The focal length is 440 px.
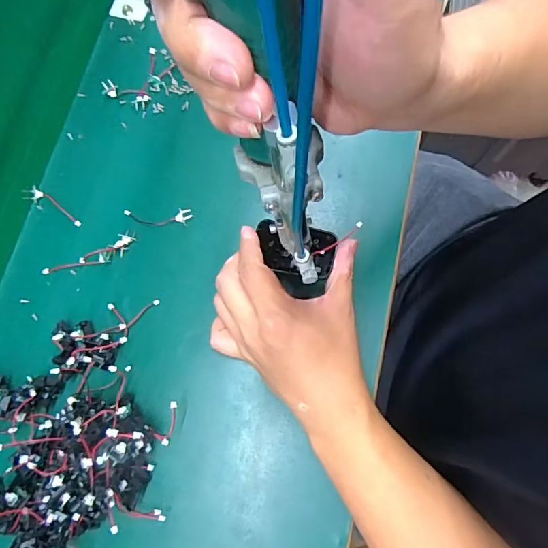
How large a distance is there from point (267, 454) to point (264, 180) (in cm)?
24.3

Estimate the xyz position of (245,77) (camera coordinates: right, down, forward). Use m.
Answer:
(-0.010, -0.070, 0.155)

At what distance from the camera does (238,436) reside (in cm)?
36.5

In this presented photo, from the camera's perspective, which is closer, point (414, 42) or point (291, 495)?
point (414, 42)

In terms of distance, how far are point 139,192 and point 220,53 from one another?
28.7 cm

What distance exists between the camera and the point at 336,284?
345 mm

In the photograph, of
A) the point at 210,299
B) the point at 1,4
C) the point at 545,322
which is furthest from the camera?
the point at 1,4

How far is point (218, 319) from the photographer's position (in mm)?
365

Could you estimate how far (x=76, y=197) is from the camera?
414 mm

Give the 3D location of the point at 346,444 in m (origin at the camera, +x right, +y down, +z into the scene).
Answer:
(0.053, 0.124, 0.317)

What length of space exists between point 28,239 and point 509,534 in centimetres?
44.3

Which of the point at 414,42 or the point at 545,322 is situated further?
the point at 545,322

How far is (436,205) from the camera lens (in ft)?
1.80

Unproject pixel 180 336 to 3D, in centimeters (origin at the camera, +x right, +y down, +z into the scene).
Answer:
(-8.4, 5.6, 38.7)

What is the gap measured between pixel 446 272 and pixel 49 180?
38.7 cm

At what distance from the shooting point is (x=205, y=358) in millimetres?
384

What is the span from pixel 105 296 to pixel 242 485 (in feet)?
0.66

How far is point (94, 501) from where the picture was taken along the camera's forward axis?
12.24 inches

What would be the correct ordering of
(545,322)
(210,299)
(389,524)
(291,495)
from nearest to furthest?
(545,322)
(389,524)
(291,495)
(210,299)

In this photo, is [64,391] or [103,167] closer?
[64,391]

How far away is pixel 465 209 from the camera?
53.3cm

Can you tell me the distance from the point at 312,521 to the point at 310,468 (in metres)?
0.04

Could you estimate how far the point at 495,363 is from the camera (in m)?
0.29
